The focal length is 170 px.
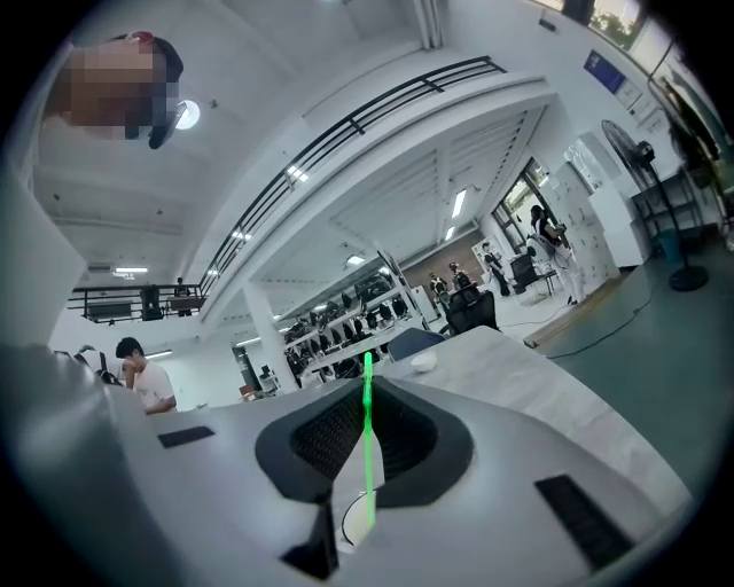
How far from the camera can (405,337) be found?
116.8cm

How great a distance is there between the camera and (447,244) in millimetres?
4732

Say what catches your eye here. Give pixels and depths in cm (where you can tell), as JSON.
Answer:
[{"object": "stick", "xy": [368, 435]}, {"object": "bowl", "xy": [422, 362], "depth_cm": 61.0}]

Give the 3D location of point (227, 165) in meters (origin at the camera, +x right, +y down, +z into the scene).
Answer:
(-2.874, -2.592, 2.452)

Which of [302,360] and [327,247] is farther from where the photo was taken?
[327,247]

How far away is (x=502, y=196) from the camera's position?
3.668 metres

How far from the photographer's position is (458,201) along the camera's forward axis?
3.043 meters

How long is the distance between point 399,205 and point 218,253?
3998mm

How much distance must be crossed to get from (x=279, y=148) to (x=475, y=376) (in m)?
4.528

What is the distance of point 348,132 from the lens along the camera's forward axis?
2007mm

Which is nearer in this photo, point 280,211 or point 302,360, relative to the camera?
point 280,211

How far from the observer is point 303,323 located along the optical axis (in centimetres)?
255.0

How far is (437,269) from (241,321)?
5.915 m

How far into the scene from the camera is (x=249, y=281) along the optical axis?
2473 mm

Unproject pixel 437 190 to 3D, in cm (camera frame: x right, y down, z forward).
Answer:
(135.4, -202.3, 301.3)

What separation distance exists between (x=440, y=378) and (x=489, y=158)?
13.515 ft

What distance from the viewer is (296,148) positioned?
113.14 inches
